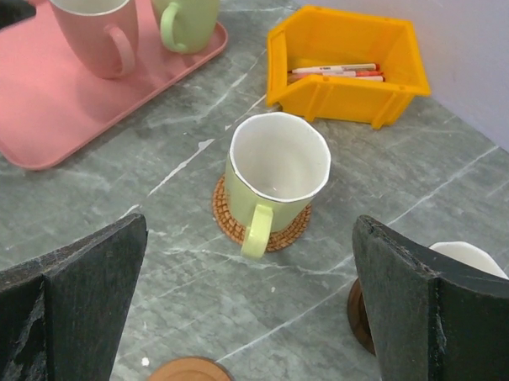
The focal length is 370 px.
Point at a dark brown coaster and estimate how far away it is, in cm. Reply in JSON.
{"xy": [357, 314], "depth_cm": 35.4}
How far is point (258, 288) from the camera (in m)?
0.36
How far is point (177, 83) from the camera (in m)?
0.46
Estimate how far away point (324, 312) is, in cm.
35.8
